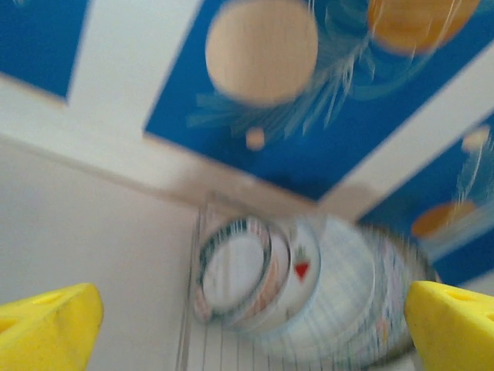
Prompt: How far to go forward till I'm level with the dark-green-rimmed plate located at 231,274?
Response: Roughly 30.8 cm.

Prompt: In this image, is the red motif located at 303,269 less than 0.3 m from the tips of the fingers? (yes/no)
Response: No.

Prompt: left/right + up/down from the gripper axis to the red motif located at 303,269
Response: Right: 8.4 cm, down: 25.3 cm.

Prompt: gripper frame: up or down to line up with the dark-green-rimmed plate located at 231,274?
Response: Down.

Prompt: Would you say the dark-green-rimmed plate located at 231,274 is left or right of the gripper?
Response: Left.

